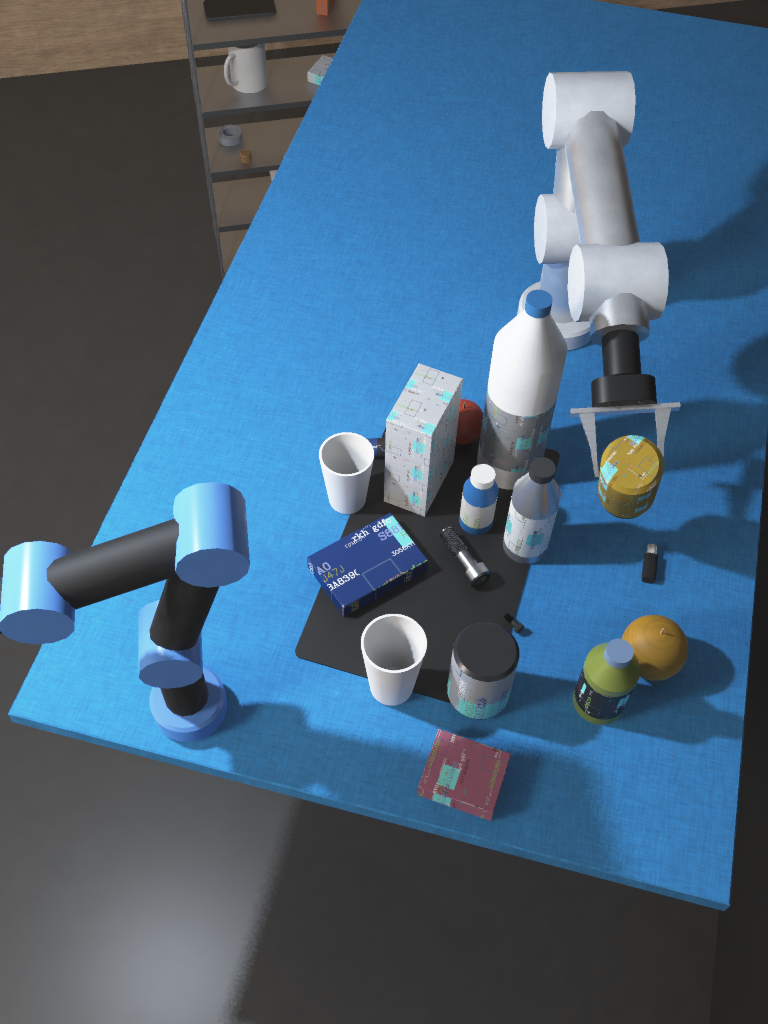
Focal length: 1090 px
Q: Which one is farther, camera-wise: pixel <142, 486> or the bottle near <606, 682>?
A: pixel <142, 486>
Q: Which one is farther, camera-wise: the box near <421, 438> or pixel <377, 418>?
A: pixel <377, 418>
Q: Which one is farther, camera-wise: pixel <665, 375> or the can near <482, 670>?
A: pixel <665, 375>
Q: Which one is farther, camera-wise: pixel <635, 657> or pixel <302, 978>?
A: pixel <302, 978>
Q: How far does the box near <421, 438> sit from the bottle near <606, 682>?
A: 1 foot
